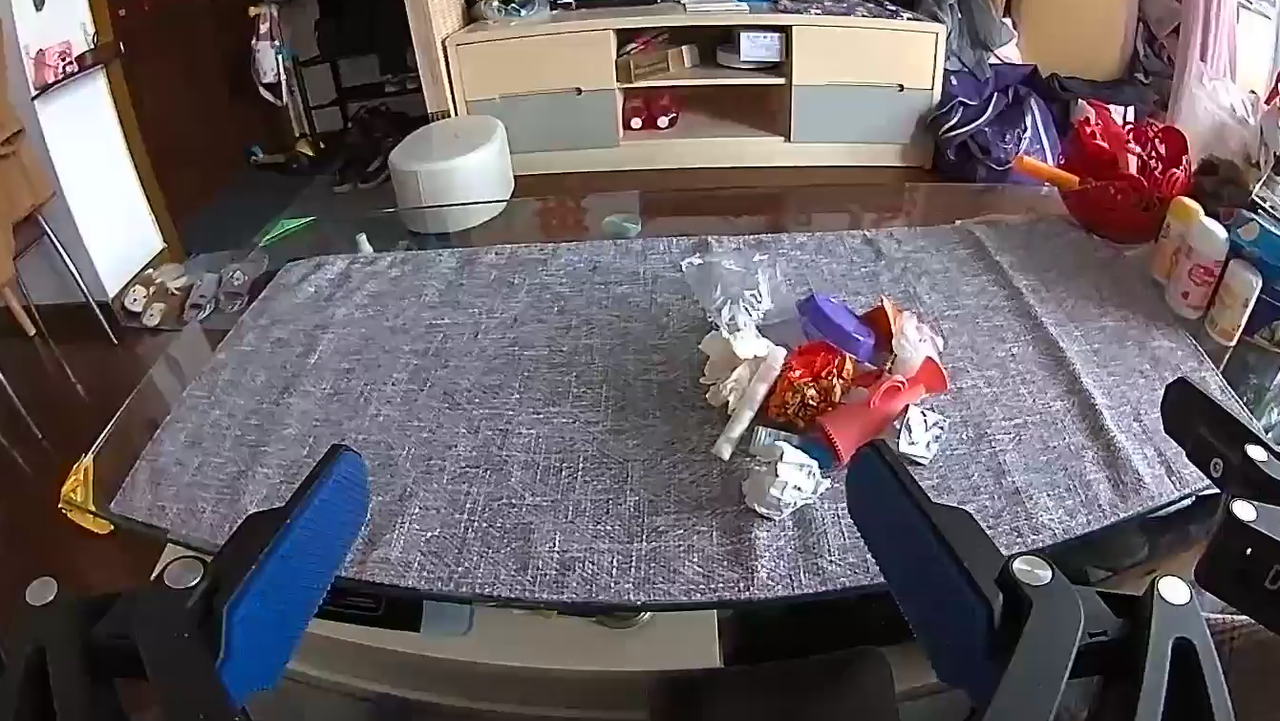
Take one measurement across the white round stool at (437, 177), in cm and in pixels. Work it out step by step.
True size ≈ 30.3 cm
Endpoints: (393, 186), (510, 164)
Size in the image = sqrt((510 - 393)^2 + (186 - 164)^2) = 119 px
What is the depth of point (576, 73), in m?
1.607
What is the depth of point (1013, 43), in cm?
152.6
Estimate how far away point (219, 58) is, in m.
1.943
